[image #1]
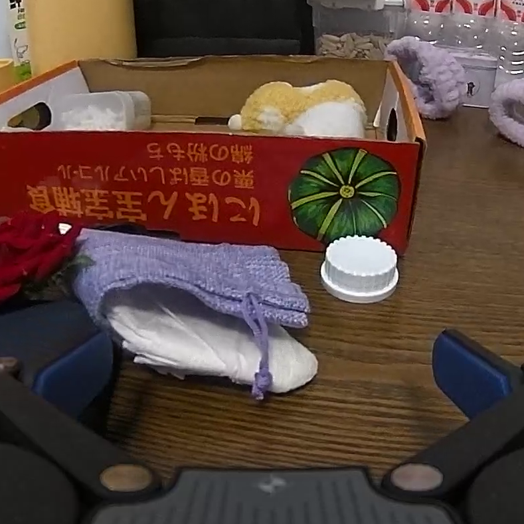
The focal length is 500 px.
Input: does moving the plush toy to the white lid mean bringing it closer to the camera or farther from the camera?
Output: closer
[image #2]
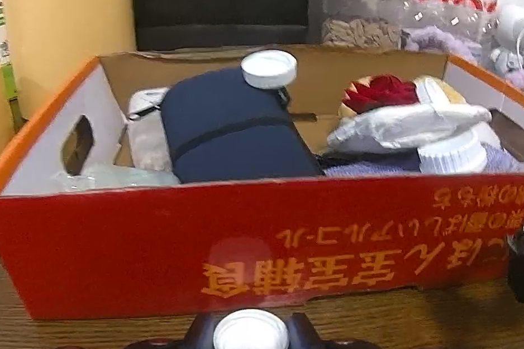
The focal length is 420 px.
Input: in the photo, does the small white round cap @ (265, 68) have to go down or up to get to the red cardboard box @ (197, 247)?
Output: down
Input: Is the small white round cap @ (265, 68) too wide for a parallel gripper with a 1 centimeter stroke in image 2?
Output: yep
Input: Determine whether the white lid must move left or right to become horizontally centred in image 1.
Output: left
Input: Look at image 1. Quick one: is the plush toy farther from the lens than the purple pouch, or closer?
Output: farther
